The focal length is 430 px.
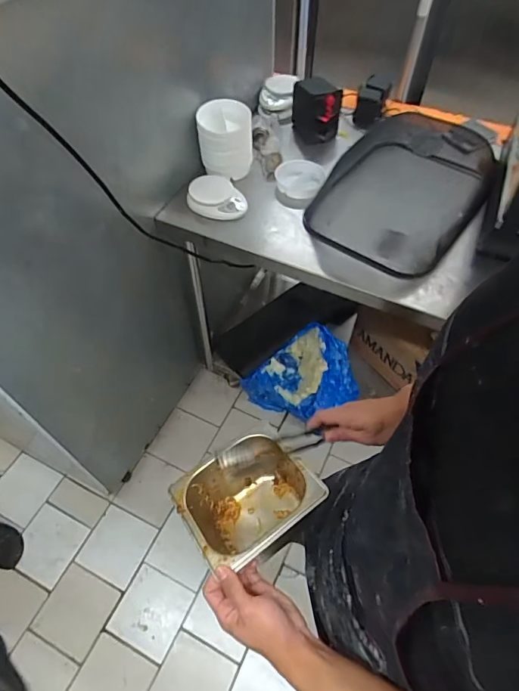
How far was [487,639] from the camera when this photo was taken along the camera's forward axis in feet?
0.718

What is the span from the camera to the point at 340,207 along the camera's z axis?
100.5 centimetres

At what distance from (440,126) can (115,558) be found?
156.3cm

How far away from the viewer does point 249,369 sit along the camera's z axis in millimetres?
1486

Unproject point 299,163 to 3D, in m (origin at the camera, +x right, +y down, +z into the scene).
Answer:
(0.101, -0.456, 1.071)

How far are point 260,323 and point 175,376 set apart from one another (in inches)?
14.50

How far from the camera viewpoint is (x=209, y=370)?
1630mm

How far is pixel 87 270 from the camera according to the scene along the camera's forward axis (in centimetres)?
92.3

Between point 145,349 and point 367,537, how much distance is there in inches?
39.62

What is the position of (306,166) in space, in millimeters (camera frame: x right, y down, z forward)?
(118, -447, 1070)

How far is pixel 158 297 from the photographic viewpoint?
120.3 cm

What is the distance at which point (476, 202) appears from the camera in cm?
97.9

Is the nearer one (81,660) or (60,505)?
(81,660)

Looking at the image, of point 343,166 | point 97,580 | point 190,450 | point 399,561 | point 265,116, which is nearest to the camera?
point 399,561

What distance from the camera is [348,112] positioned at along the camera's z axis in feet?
3.835

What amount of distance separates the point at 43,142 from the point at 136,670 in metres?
1.329

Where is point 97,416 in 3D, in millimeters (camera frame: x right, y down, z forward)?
(-480, 210, 1271)

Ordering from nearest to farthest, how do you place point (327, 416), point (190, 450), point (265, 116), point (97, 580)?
1. point (327, 416)
2. point (265, 116)
3. point (97, 580)
4. point (190, 450)

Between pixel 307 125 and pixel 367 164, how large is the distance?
0.185 m

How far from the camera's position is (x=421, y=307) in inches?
34.34

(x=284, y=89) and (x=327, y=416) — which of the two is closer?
(x=327, y=416)

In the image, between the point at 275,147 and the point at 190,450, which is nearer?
the point at 275,147

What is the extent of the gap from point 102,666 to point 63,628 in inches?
6.19
